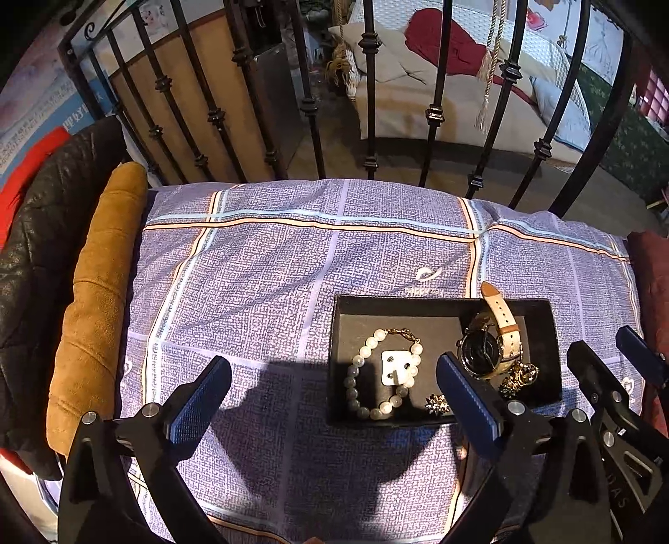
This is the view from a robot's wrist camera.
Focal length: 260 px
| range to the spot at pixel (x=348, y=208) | 28.0 centimetres |
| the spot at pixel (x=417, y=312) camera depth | 21.1 centimetres |
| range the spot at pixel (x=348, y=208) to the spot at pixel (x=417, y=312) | 14.0 centimetres |
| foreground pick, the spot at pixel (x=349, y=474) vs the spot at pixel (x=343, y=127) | the spot at pixel (x=349, y=474) |
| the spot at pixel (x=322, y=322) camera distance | 22.3 centimetres |
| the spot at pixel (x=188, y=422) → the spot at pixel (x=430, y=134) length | 50.8 centimetres |
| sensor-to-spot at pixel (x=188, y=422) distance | 6.6 centimetres |
